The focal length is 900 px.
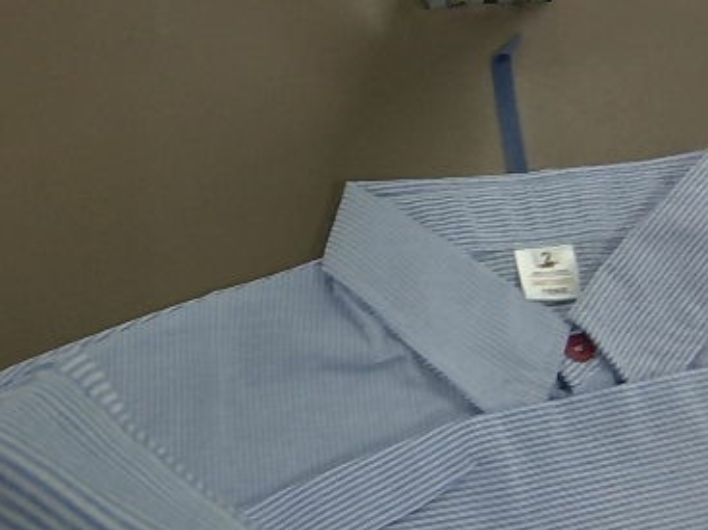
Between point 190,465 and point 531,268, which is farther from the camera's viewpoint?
point 531,268

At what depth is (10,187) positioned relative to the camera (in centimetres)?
38.2

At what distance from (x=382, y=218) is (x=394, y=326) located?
47mm

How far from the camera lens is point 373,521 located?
33.4 centimetres

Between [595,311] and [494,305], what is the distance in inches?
1.60

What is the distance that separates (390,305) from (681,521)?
136 mm

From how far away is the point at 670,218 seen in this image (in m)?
0.386

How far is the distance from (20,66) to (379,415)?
22.9cm

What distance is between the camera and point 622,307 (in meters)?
0.376

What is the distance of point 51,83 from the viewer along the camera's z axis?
40.4cm

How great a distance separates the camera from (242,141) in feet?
1.313

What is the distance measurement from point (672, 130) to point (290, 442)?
228 millimetres

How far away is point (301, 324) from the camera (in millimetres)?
363

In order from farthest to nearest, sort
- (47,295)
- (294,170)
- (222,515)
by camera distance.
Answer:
(294,170) → (47,295) → (222,515)

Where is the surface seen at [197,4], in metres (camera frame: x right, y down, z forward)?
(-0.075, -0.125, 0.428)

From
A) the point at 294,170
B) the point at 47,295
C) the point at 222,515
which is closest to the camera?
the point at 222,515

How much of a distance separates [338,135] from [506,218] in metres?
0.083

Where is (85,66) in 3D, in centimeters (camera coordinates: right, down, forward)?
(-12.4, -9.2, 40.9)

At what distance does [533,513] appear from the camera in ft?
1.114

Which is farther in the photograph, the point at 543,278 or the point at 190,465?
the point at 543,278

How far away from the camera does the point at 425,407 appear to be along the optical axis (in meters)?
0.357

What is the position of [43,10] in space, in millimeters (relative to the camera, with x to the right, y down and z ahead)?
(-148, -121, 420)

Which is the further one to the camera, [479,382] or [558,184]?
[558,184]
